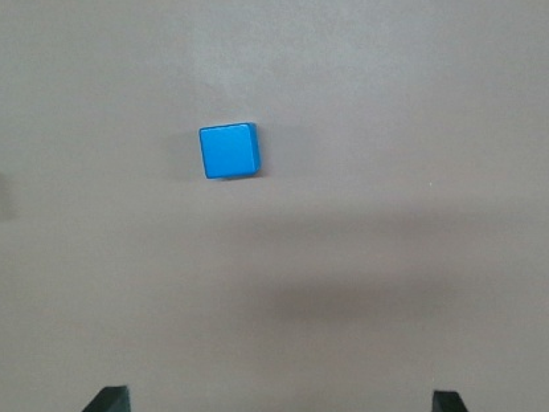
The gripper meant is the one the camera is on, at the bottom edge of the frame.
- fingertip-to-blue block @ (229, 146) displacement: Left by 3in; up by 3in; forward by 14in
